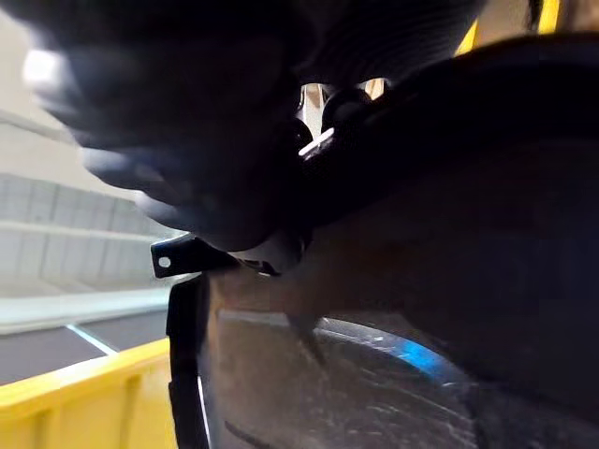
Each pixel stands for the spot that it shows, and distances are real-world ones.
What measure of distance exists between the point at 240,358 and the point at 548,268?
125 mm

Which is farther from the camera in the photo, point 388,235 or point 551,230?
point 388,235

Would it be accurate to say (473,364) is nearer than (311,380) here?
Yes

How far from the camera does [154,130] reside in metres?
0.048

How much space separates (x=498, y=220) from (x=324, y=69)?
2.34 inches

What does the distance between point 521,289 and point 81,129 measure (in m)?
0.099

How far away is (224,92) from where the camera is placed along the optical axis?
1.86 inches

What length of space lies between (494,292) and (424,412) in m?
0.048

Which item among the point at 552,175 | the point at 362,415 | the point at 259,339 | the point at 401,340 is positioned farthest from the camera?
the point at 259,339

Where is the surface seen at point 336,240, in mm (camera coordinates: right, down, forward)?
(15, 2, 98)

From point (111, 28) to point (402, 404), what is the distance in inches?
4.76

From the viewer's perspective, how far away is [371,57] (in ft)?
0.224

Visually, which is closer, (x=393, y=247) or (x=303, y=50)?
(x=303, y=50)

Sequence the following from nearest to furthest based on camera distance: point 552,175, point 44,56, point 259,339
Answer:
point 44,56 < point 552,175 < point 259,339

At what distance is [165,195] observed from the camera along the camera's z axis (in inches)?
2.41

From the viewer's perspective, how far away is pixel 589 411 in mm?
61

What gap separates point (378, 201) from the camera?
9.0 cm

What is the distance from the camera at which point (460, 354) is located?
74 mm

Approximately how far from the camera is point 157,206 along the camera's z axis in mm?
66

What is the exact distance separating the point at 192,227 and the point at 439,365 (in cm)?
7.6

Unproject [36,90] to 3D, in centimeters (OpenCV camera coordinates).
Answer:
(-4.2, -2.4, 4.6)

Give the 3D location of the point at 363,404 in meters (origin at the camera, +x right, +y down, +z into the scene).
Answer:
(0.027, 0.064, 0.107)

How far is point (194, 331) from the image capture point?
0.552ft
